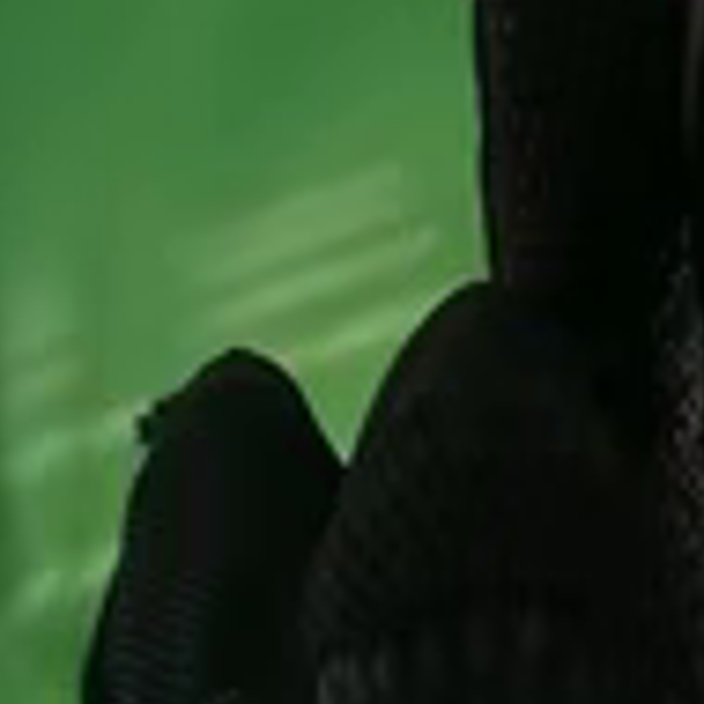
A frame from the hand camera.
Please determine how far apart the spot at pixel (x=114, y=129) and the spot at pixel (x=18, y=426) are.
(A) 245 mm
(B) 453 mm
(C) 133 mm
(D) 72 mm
(A) 245 mm
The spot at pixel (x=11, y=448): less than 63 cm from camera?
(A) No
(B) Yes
(A) No
